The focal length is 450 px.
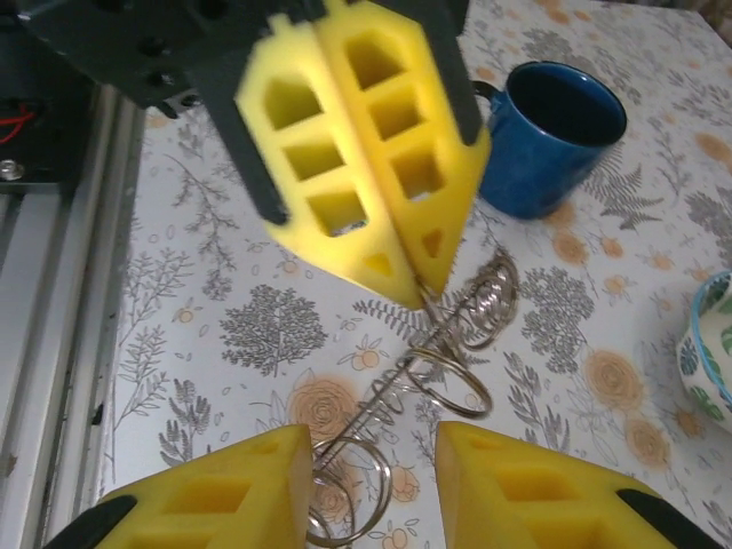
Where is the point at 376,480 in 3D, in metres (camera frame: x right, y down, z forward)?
(0.004, 0.111, 0.239)

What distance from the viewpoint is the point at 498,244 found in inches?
13.41

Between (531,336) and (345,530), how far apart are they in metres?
0.169

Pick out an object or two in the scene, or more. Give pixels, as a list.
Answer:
- small rings [446, 372]

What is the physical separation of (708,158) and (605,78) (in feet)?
0.452

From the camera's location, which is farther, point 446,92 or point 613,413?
point 613,413

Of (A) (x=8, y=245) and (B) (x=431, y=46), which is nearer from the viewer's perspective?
(B) (x=431, y=46)

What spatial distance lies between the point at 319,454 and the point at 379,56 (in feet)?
0.684

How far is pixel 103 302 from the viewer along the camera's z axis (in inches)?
10.50

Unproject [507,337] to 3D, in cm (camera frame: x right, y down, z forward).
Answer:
(9.3, 4.3, 30.0)

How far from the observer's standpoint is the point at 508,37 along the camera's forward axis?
0.505 meters

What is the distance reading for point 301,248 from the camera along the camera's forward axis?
9.4cm

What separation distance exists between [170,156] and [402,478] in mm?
273

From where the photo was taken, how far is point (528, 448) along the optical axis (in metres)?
0.077

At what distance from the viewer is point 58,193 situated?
297mm

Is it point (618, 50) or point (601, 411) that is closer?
point (601, 411)

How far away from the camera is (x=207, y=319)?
269 mm

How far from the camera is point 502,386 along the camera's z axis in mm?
281
